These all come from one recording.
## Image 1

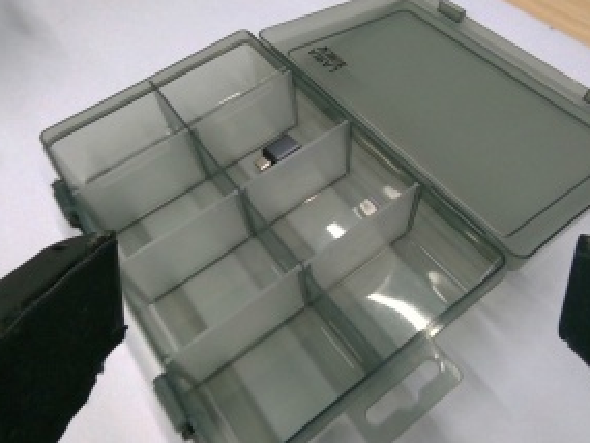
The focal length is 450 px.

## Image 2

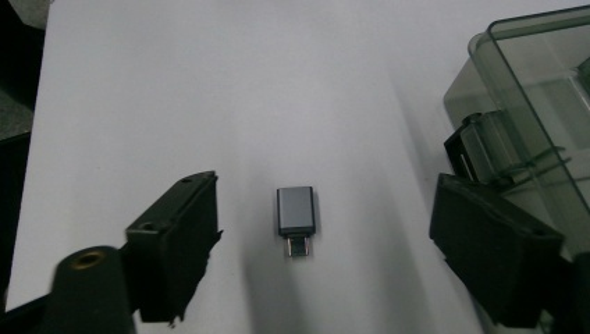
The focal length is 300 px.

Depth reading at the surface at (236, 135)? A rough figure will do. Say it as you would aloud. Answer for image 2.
Fourteen centimetres.
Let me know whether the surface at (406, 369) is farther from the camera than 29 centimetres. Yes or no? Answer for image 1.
No.
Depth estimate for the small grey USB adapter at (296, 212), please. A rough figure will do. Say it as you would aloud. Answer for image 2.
Twelve centimetres.
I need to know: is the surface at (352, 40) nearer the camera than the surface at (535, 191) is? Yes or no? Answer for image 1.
No.
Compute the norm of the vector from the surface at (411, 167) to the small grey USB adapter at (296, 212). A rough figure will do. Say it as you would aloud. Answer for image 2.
Five centimetres.
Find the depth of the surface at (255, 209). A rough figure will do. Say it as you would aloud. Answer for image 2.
Thirteen centimetres.
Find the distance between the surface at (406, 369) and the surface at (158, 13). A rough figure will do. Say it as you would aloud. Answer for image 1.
Thirty-two centimetres.
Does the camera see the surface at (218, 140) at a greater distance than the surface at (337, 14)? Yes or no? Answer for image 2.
No.
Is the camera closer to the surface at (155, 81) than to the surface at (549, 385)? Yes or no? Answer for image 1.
No.
